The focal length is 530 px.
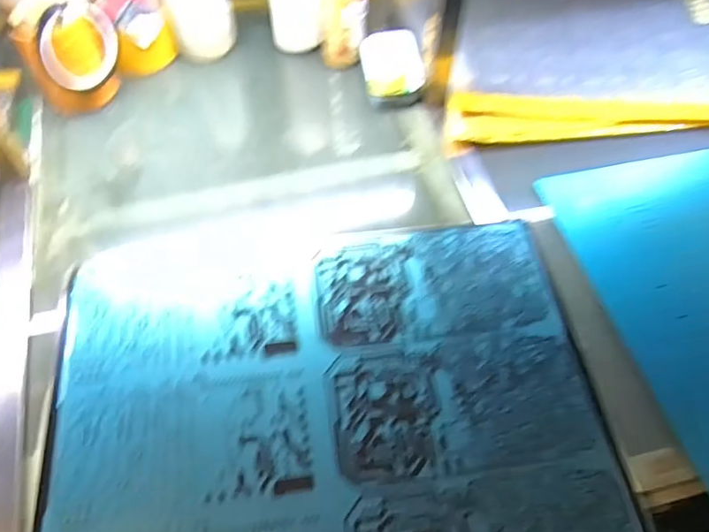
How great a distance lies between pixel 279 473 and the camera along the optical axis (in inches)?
17.06

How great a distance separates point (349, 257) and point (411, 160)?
163mm

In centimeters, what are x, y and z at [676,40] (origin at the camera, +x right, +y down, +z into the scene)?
(42.1, -29.1, 73.8)

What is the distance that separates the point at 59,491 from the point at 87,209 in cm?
31.1

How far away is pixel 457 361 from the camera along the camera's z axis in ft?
1.617

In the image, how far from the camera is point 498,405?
470mm

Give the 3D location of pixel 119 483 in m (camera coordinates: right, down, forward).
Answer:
(-0.196, 0.182, 0.428)

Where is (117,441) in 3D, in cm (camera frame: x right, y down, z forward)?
(-20.5, 15.3, 44.7)

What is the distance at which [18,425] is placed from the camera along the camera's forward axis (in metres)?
0.456

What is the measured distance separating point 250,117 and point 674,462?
0.649m

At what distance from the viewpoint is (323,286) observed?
1.764 ft

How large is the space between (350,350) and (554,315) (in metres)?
0.201

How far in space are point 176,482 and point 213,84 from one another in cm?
53.7

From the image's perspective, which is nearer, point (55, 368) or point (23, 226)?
point (55, 368)

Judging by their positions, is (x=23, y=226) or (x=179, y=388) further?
(x=23, y=226)

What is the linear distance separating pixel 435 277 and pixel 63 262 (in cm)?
38.6

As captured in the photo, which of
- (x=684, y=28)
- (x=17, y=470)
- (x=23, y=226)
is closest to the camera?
(x=17, y=470)

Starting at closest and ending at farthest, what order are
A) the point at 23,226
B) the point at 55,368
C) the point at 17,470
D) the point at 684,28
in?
the point at 17,470 < the point at 55,368 < the point at 23,226 < the point at 684,28

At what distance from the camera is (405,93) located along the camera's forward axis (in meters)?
0.674

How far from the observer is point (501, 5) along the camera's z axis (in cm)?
79.7

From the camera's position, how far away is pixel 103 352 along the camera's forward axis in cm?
49.7

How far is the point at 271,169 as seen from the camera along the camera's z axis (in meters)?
0.641

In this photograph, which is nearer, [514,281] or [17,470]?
[17,470]
